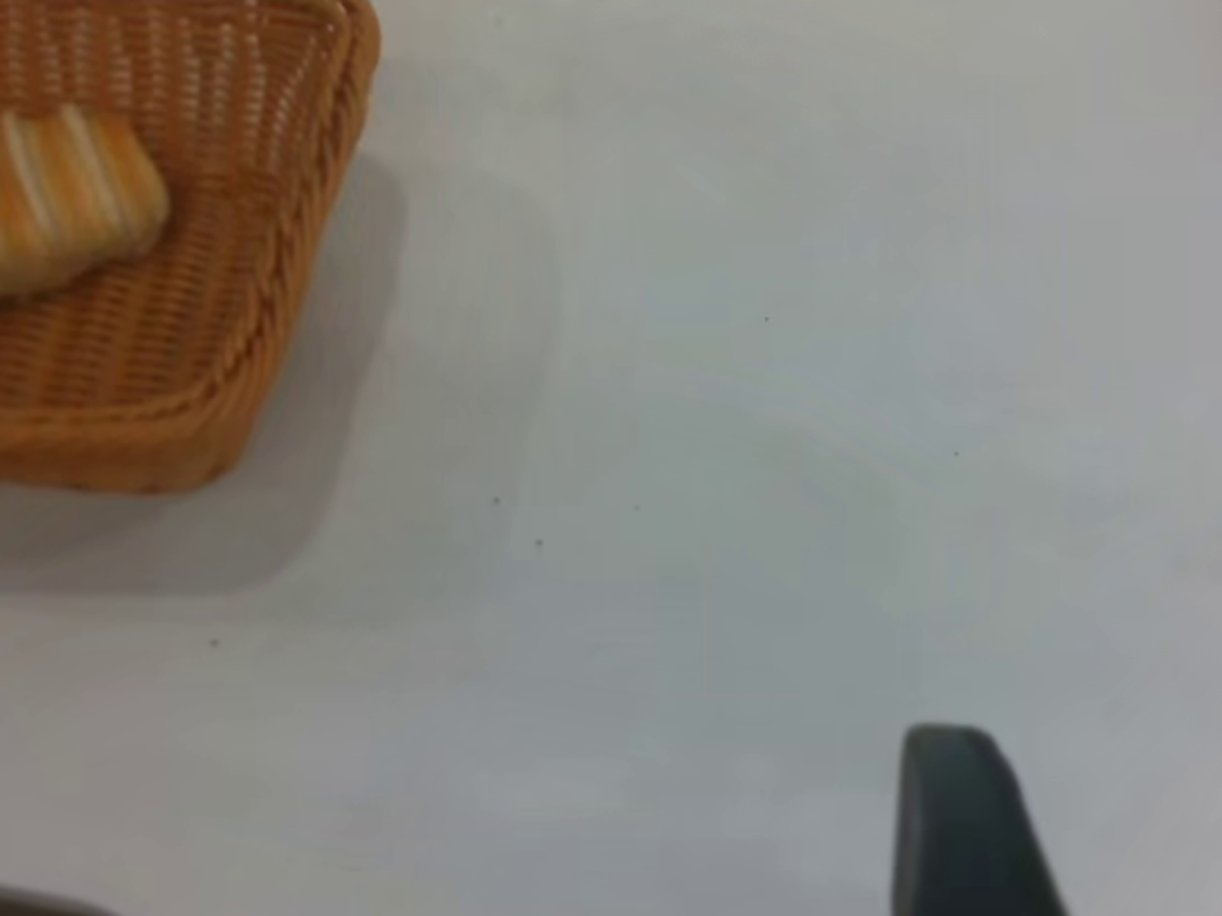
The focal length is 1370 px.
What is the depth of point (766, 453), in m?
0.50
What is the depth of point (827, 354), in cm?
52.7
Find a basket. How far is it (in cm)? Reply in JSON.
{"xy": [124, 381], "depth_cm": 47.4}
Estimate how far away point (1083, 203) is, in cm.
58.0
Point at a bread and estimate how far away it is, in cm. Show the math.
Pixel: (50, 199)
Edges: (21, 120), (60, 284)
Size in pixels = √((60 − 21)² + (284 − 120)²) = 169 px
Physical size ≈ 5.9 cm
Distance from the camera = focal length × physical size / size in pixels = 1370 × 5.9 / 169 = 47.8 cm
